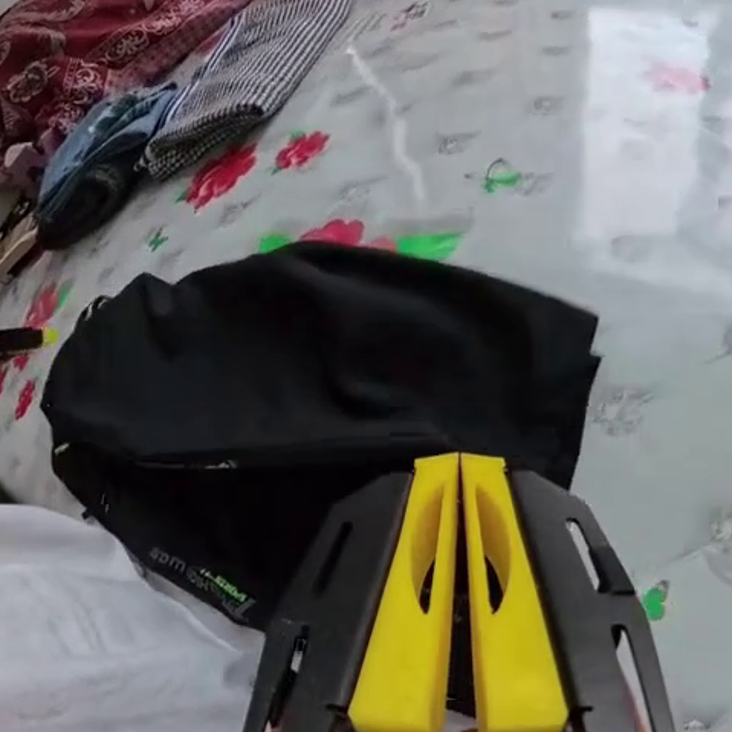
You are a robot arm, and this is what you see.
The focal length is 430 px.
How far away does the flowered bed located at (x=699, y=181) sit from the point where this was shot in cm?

28.9 centimeters

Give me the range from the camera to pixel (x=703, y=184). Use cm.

28.6 centimeters

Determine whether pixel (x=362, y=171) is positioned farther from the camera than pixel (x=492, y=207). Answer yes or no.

yes

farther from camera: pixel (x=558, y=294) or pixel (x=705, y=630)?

pixel (x=558, y=294)

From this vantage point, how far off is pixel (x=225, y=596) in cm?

30.0 centimeters

